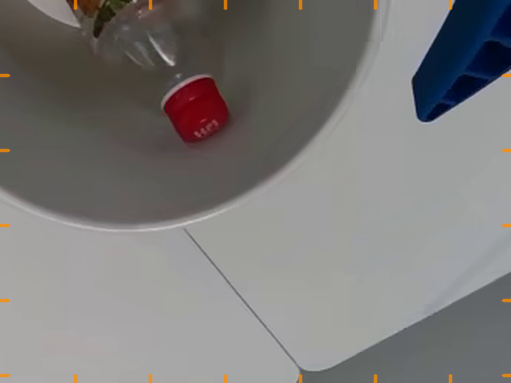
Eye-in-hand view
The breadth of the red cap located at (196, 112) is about 30 mm.
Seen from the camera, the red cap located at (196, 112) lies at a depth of 315 mm.
